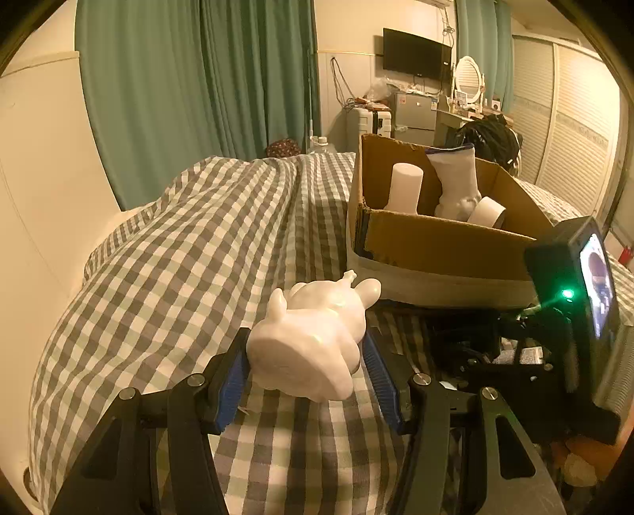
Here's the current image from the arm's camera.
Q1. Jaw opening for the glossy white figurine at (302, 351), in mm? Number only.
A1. 41

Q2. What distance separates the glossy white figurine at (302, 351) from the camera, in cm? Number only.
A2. 9

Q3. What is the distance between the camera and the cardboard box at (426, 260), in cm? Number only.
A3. 16

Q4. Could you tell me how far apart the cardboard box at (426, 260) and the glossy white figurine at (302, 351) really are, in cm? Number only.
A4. 12

